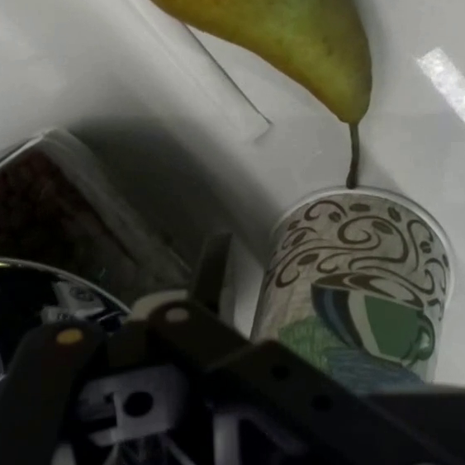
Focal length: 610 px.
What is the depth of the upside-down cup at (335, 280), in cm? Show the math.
Actual size ≈ 7.1 cm
Edges: (268, 266), (445, 305)
Apparent size = √((445 - 268)² + (305 - 266)²) = 181 px
Distance = focal length · actual size / apparent size = 610 · 7.1 / 181 = 23.9 cm
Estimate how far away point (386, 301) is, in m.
0.212
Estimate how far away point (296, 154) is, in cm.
26.3
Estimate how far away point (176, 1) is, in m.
0.187
